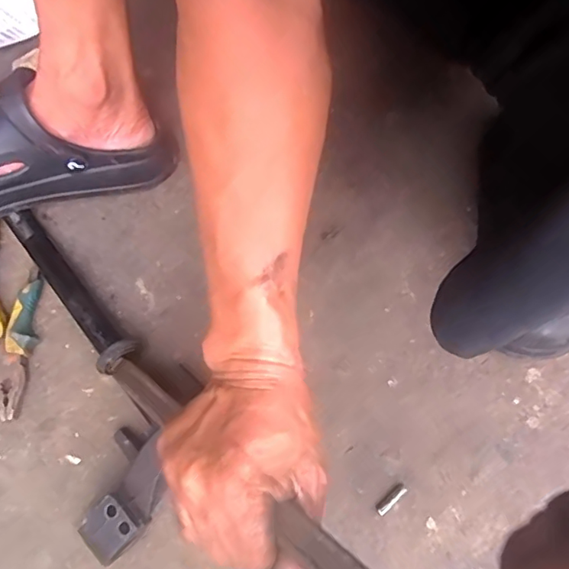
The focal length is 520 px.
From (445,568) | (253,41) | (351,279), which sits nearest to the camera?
(253,41)

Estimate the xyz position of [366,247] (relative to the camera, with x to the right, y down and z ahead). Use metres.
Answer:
(0.076, -0.034, 0.496)

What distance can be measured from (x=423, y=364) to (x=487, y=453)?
0.085 m

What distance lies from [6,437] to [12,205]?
8.17 inches

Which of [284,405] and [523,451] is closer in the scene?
[284,405]

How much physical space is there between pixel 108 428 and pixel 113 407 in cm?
1.7

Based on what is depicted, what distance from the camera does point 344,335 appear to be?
46.0 cm

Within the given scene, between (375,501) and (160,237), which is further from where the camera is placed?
(160,237)

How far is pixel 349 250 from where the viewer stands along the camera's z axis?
0.493 metres

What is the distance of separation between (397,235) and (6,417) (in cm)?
37.9

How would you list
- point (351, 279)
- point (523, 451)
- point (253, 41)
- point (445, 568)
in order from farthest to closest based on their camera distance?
point (351, 279) > point (523, 451) > point (445, 568) > point (253, 41)

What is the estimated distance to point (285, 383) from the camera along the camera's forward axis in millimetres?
275

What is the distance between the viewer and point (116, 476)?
1.323 ft

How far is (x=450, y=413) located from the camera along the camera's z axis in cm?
43.0

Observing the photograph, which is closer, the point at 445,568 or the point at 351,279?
the point at 445,568

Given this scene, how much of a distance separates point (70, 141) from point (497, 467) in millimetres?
444

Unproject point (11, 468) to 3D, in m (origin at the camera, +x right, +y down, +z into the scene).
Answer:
(-0.220, 0.148, 0.401)

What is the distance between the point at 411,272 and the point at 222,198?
0.261 metres

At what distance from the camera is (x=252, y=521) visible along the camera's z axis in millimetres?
232

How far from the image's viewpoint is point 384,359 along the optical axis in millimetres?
450

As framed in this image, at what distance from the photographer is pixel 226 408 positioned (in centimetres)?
26.7

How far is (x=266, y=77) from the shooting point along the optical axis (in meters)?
0.261

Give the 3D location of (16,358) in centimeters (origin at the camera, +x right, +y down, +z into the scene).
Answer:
(-22.8, 6.3, 42.8)
